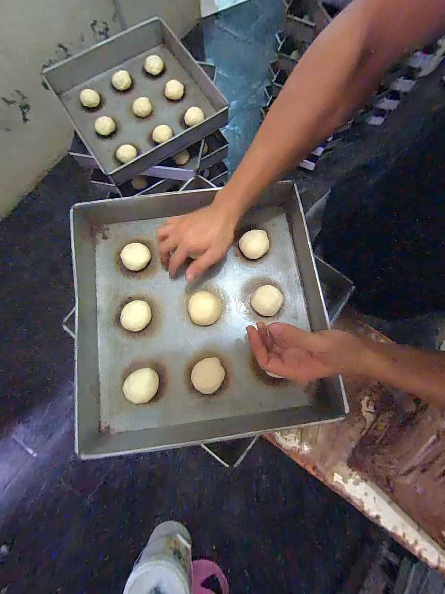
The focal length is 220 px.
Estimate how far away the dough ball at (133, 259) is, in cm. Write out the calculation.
Endpoints: (119, 257), (151, 257)
Actual size ~ 6.1 cm
Apparent size = 151 - 119 = 32 px
Depth = focal length * actual size / apparent size = 220 * 6.1 / 32 = 41.9 cm
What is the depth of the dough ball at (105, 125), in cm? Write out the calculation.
Endpoints: (94, 126), (116, 126)
Actual size ~ 6.9 cm
Apparent size = 116 - 94 = 22 px
Depth = focal length * actual size / apparent size = 220 * 6.9 / 22 = 69.0 cm
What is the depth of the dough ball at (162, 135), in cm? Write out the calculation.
Endpoints: (151, 134), (173, 134)
Actual size ~ 6.7 cm
Apparent size = 173 - 151 = 22 px
Depth = focal length * actual size / apparent size = 220 * 6.7 / 22 = 67.0 cm
